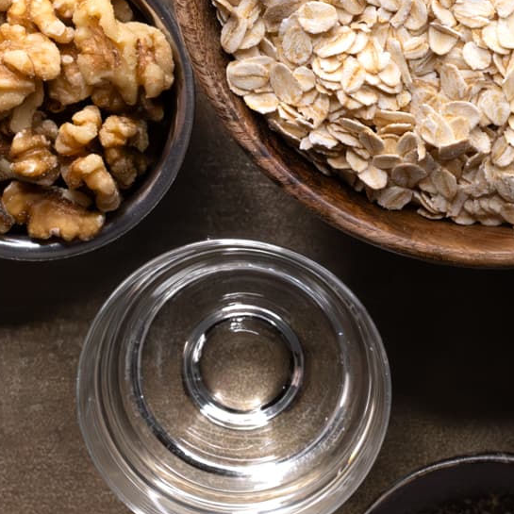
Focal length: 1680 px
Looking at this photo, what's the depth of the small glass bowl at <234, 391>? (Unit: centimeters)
55.0

